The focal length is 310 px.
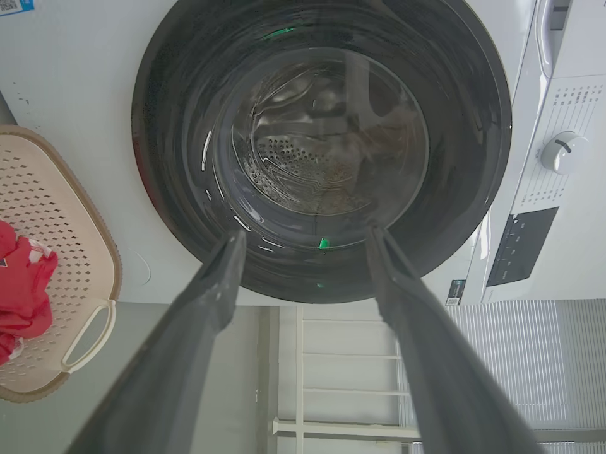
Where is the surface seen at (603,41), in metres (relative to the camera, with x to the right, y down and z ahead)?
(0.362, -0.224, 0.341)

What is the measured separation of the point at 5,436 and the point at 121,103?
53.8 centimetres

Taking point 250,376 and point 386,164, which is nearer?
point 386,164

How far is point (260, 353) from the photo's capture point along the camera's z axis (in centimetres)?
188.9

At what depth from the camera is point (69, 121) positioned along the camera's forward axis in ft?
1.471

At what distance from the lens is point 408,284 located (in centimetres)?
7.9

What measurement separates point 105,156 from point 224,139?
0.608 ft

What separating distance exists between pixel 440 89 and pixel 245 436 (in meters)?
1.831

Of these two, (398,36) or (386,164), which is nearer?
(398,36)

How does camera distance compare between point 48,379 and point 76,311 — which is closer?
point 48,379

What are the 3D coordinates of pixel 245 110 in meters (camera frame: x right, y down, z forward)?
(-0.087, -0.175, 0.465)

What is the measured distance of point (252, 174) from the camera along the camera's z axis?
0.527m

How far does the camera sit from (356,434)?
192.1 cm

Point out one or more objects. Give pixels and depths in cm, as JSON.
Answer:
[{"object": "door", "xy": [476, 145], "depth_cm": 38.5}]

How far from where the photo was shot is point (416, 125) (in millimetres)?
421

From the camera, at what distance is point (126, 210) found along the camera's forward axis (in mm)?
532

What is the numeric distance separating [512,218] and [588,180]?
0.129 metres

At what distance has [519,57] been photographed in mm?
352
